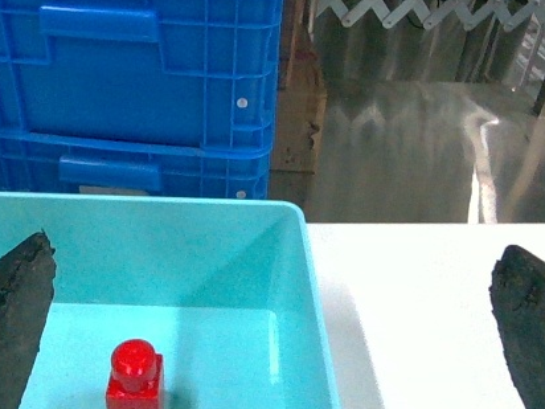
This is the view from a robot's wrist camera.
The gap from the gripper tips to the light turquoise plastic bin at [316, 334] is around 20 cm.
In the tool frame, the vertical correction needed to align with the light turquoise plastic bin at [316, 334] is 16 cm down.
